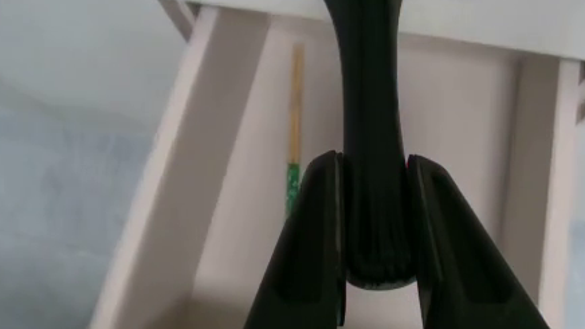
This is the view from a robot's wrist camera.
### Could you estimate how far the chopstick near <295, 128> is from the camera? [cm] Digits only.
55.6

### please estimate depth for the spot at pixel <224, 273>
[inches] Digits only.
20.2

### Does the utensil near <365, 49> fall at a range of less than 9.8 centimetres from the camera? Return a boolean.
false

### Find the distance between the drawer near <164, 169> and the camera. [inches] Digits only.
16.1

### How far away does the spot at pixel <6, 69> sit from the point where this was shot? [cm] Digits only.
65.9

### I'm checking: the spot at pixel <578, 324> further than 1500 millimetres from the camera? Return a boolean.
false

